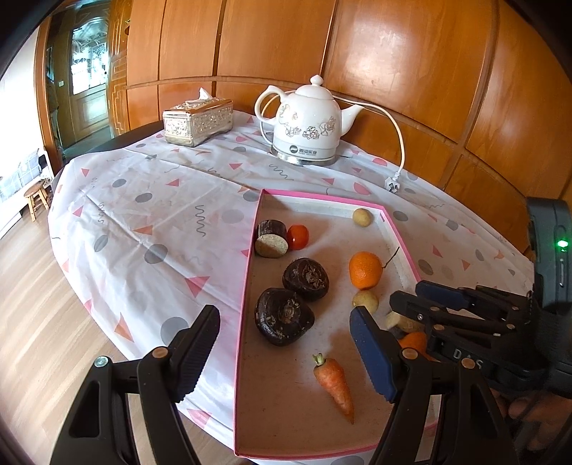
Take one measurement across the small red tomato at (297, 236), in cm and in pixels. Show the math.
True size ≈ 2.8 cm
Edges: (297, 224), (299, 249)
Size in the image = √((299 - 297)² + (249 - 224)²) = 25 px
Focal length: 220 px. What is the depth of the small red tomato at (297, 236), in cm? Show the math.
Distance = focal length · true size / size in the image = 220 · 2.8 / 25 = 24.6 cm
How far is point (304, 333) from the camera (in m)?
0.170
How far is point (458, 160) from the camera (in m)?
0.377
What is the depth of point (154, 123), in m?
0.596
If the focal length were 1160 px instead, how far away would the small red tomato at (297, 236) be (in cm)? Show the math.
Distance = focal length · true size / size in the image = 1160 · 2.8 / 25 = 129.9 cm
